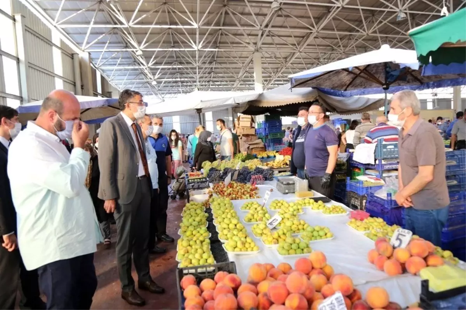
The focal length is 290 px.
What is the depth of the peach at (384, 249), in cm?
167.9
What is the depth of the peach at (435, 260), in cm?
153.3
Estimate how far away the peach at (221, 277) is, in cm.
144.0
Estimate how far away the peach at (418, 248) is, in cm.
157.0
